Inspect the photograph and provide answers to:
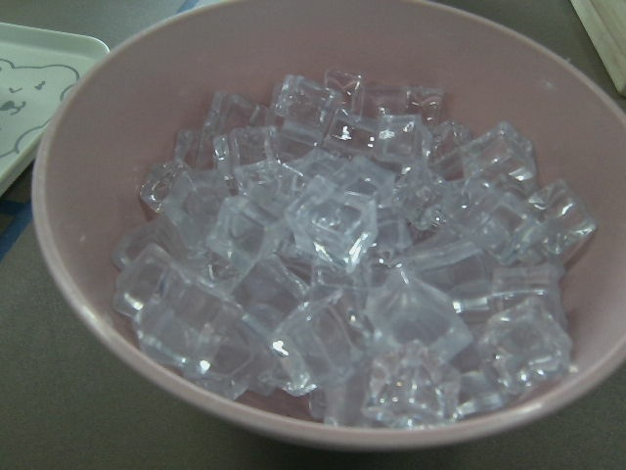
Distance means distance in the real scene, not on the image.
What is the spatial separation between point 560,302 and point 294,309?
0.095m

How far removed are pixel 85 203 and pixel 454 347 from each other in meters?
0.131

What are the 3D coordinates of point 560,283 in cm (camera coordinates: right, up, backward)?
(9.5, -1.8, -17.5)

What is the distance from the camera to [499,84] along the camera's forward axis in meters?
0.207

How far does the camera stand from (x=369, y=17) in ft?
0.703

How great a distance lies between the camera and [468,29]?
0.669 feet

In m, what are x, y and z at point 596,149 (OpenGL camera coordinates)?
(0.110, 0.035, -0.177)

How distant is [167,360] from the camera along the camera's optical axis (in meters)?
0.134

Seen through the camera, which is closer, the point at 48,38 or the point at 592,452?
the point at 592,452

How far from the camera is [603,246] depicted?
16.7 cm

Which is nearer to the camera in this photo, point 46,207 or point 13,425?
point 46,207

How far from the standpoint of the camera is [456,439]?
0.321 feet

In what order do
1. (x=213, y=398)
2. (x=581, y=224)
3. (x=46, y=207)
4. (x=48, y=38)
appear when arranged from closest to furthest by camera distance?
(x=213, y=398) → (x=46, y=207) → (x=581, y=224) → (x=48, y=38)

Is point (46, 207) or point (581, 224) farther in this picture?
point (581, 224)

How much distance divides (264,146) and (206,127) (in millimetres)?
30

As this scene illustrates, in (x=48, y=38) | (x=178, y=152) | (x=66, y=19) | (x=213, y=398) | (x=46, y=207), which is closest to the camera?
(x=213, y=398)

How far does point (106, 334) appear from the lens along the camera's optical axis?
4.11 inches

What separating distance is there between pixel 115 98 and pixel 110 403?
125 millimetres

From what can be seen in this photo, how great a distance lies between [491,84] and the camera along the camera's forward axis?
210 mm

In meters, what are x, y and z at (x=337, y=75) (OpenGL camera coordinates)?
(0.012, 0.081, -0.227)

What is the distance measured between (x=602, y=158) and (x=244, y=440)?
179 mm

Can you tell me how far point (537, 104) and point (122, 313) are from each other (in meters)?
0.186

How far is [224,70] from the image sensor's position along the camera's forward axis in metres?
0.212
